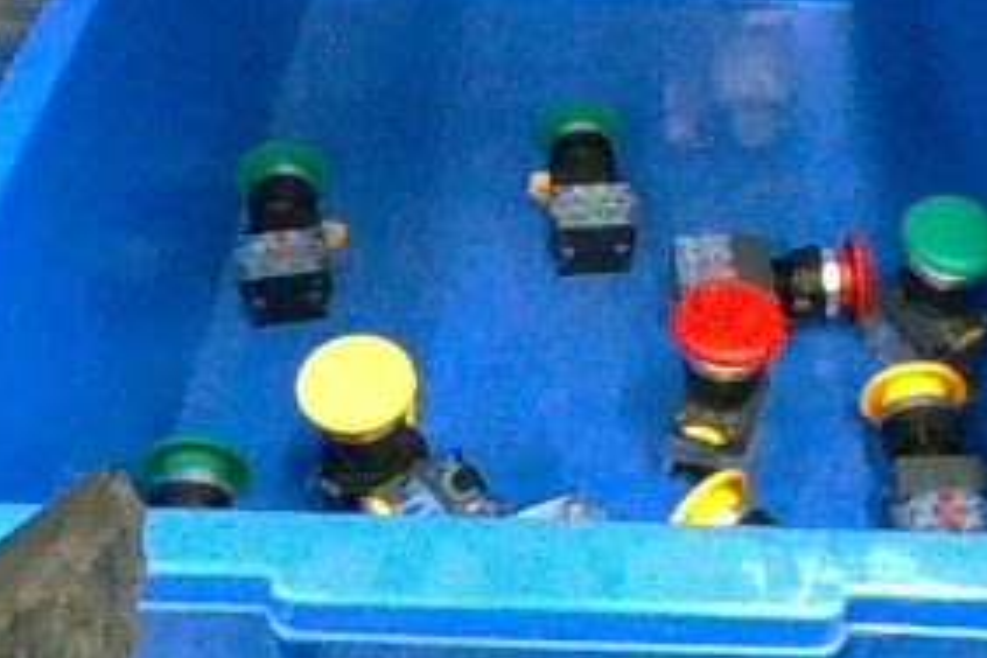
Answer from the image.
How wide is the yellow-capped button at (x=358, y=383), so I know how far to open the claw?
1) 0.8 in
2) 1.6 in
2)
How wide is the red-capped button at (x=726, y=323), so I know how far to open the claw?
1) 1.6 in
2) 2.8 in
1)
